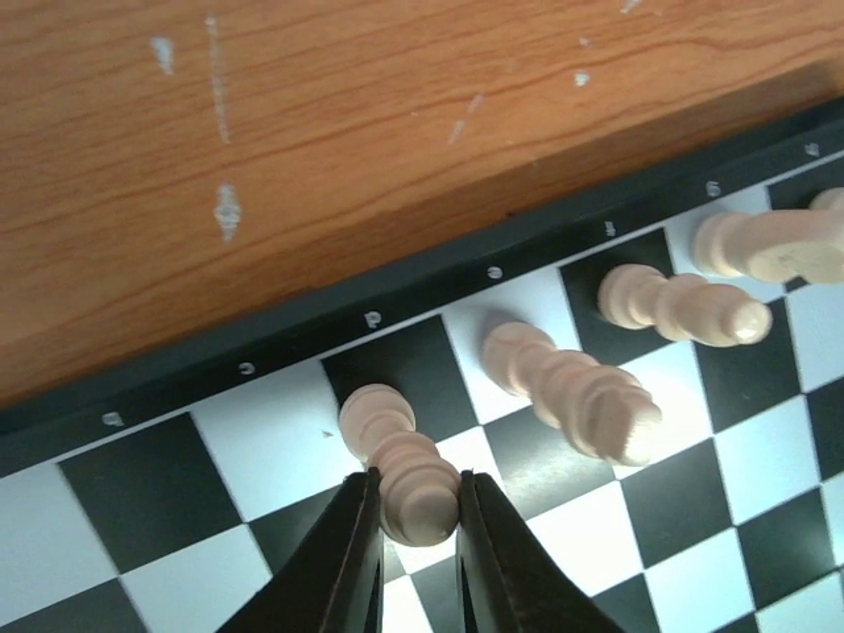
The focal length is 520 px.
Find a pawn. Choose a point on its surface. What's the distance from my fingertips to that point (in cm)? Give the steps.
Where the fingertips would meet: at (421, 505), depth: about 9.5 cm
Pawn: at (716, 315), depth: about 9.7 cm
Forward = object depth - fingertip depth = 9.7 - 9.5 = 0.2 cm
Right of the fingertips: about 5.6 cm
Down from the fingertips: about -3.5 cm
Total distance = sqrt(forward^2 + right^2 + down^2) = sqrt(0.2^2 + 5.6^2 + (-3.5)^2) = 6.6 cm
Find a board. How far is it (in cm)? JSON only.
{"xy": [165, 480], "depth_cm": 12.0}
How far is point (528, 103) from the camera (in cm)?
13.8
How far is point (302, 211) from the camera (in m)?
0.13
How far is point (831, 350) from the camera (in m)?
0.15
